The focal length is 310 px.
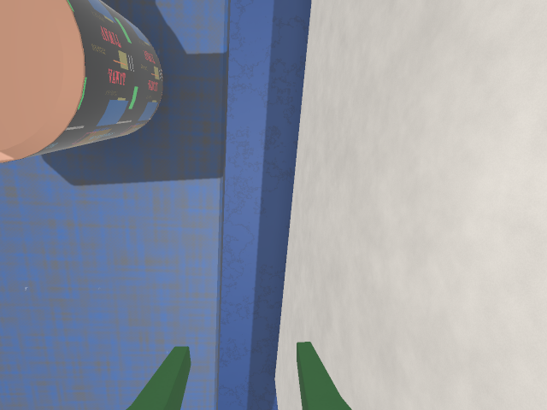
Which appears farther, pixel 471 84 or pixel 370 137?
pixel 370 137

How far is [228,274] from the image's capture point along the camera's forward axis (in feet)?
3.441

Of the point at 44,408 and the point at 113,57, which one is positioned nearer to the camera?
the point at 113,57

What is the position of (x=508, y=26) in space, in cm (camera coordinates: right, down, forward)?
(14.5, -11.0, 19.3)

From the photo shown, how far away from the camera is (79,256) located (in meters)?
0.232

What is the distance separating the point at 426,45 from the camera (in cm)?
28.1

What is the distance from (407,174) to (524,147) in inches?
4.98

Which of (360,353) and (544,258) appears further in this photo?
(360,353)

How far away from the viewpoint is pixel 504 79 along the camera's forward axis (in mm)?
194

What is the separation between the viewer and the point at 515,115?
0.185m

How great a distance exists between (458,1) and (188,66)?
21.3 centimetres

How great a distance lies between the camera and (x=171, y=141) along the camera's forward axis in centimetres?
21.3

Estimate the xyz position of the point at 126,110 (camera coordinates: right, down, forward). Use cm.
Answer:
(-7.1, -4.6, 15.2)

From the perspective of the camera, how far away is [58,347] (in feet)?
0.833

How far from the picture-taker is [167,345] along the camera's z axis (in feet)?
0.860

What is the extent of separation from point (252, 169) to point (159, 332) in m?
0.725

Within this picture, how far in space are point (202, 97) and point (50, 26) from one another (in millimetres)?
115

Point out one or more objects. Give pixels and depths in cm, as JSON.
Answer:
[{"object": "can", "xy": [71, 76], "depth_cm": 10.0}]
